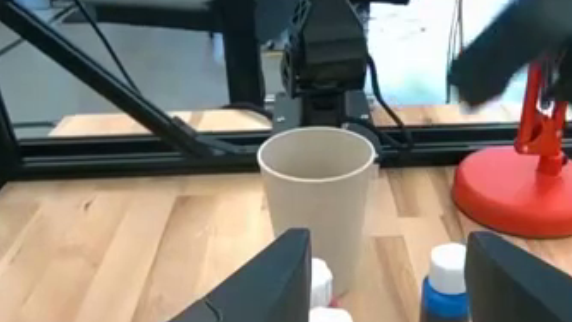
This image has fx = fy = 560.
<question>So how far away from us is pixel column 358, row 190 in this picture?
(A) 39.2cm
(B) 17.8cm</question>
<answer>A</answer>
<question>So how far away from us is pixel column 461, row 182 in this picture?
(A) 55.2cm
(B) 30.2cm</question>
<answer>A</answer>
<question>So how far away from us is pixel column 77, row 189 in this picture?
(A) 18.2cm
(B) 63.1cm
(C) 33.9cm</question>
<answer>B</answer>
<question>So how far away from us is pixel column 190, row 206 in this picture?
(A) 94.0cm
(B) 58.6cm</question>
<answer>B</answer>
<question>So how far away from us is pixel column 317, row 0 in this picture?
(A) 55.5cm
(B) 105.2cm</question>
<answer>A</answer>
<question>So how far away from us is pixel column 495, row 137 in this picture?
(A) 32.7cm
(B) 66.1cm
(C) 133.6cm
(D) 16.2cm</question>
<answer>B</answer>
